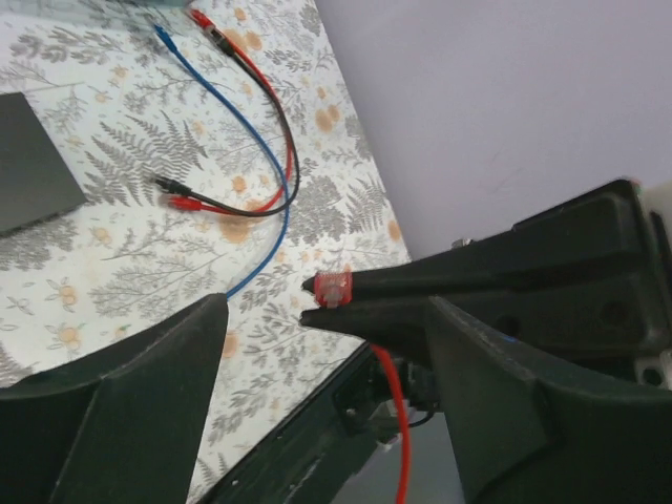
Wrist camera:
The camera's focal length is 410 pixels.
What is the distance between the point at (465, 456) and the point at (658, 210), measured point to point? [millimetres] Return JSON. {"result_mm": 110}
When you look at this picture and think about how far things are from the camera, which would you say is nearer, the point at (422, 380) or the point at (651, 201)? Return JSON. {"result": "point at (651, 201)"}
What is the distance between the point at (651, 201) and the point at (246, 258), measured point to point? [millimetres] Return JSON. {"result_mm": 416}
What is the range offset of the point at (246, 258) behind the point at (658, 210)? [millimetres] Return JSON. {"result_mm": 359}
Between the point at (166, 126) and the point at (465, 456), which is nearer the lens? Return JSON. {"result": "point at (465, 456)"}
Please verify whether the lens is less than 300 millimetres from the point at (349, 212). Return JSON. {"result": false}
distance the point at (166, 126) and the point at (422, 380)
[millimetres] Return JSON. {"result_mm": 436}
